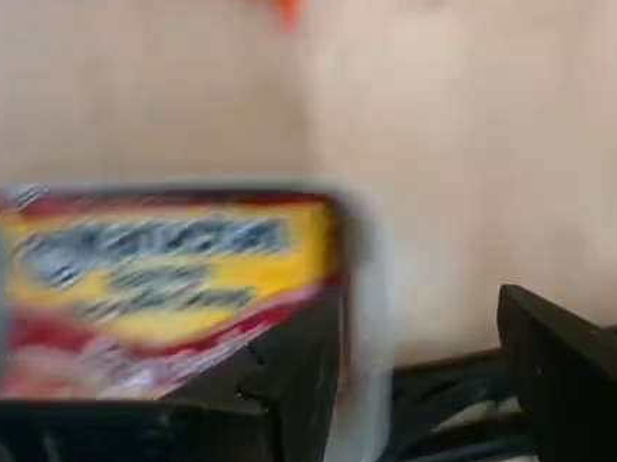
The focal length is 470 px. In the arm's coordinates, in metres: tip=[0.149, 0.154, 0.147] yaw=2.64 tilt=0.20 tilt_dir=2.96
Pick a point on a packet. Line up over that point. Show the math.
Packet: pixel (152, 279)
Where the gripper would land: (340, 176)
Offset right in the picture ≈ -0.087 m
Offset up in the picture ≈ -0.030 m
Picture right, in the arm's axes = (cos(yaw), sin(yaw)) = (cos(2.64), sin(2.64)) = (-0.877, 0.481)
Picture up, in the arm's axes = (-sin(yaw), cos(yaw)) = (-0.481, -0.877)
Move = offset right * picture right + offset up * picture up = -0.087 * (-0.877, 0.481) + (-0.030) * (-0.481, -0.877) = (0.091, -0.016) m
Goal = tip + move = (0.149, 0.154) + (0.091, -0.016) = (0.240, 0.138) m
Length of the move = sqrt(0.091^2 + (-0.016)^2) = 0.092 m
Lined up to begin with (within 0.02 m)? 0.092 >= 0.02, so no
